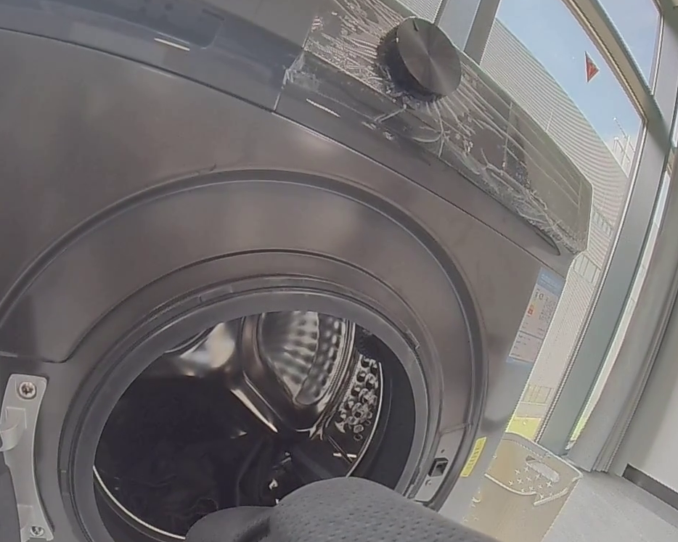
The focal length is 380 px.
Between the spot at pixel (648, 492) and the spot at pixel (522, 241), the one that comes first in depth is the spot at pixel (522, 241).
Between the spot at pixel (51, 255) and the spot at pixel (358, 467), the one more in the foreground is the spot at pixel (51, 255).
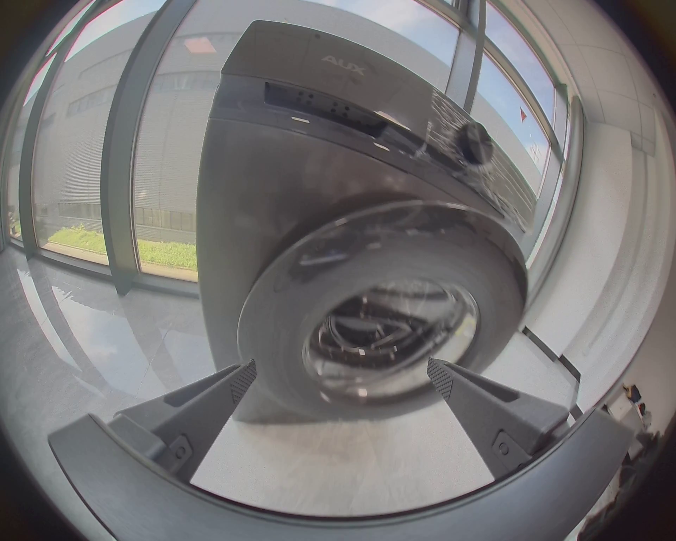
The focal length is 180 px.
Between the spot at pixel (221, 119) and the spot at pixel (250, 423), the one that comes first in depth is the spot at pixel (221, 119).
Between the spot at pixel (279, 305) and the spot at pixel (276, 418), the one more in the foreground is the spot at pixel (279, 305).
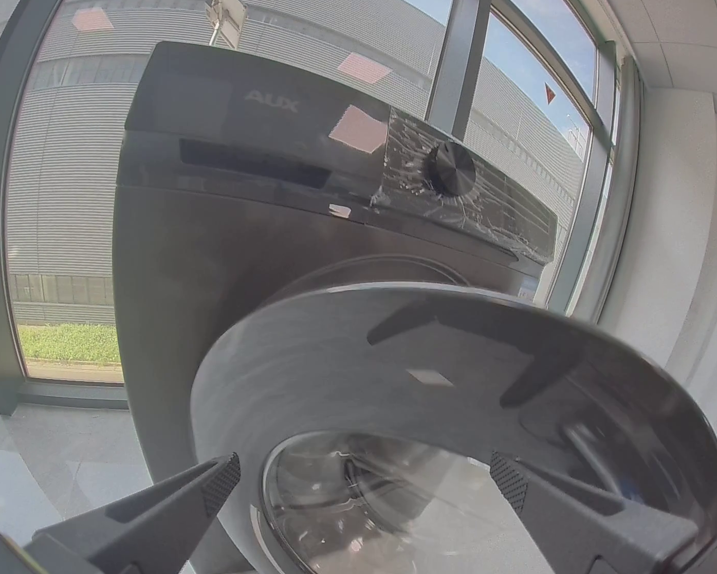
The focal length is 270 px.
Between the spot at pixel (358, 239) and the spot at pixel (565, 263), the one that comes first in depth is the spot at pixel (358, 239).
Between the spot at pixel (363, 159) and the spot at pixel (507, 288), the one more in the foreground is the spot at pixel (363, 159).
